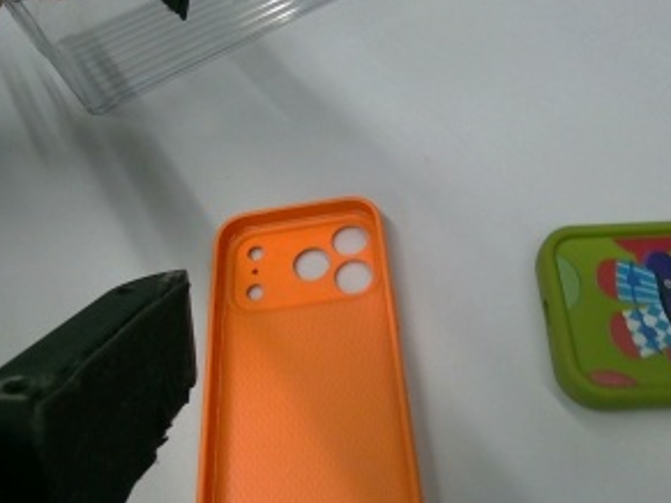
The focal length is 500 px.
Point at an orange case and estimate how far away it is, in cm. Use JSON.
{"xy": [307, 446], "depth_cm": 18.3}
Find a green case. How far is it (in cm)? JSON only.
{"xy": [619, 271], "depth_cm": 20.0}
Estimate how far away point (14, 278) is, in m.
0.240
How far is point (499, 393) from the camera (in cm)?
18.8
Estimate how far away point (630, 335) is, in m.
0.185
